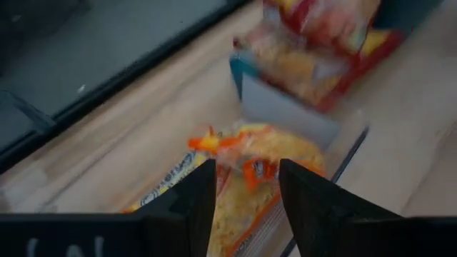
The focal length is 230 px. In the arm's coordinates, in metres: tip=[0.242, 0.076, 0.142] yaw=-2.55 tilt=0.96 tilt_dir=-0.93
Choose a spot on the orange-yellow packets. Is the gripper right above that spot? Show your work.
Orange-yellow packets: pixel (258, 154)
Where the gripper would land: (250, 227)
Offset right in the image ≈ 0.008 m
Offset up in the image ≈ 0.044 m
Image right, in the arm's axes = (cos(yaw), sin(yaw)) = (cos(-2.55), sin(-2.55)) = (-0.830, -0.558)
Image up, in the arm's axes = (-sin(yaw), cos(yaw)) = (0.558, -0.830)
Move = offset right × image right + offset up × image up = 0.008 × (-0.830, -0.558) + 0.044 × (0.558, -0.830) = (0.018, -0.041) m
Target = tip + move = (0.242, 0.076) + (0.018, -0.041) = (0.260, 0.035) m
Length of the move = √(0.018² + (-0.041)²) = 0.045 m
Lined up (within 0.02 m)? 0.045 ≥ 0.02, so no
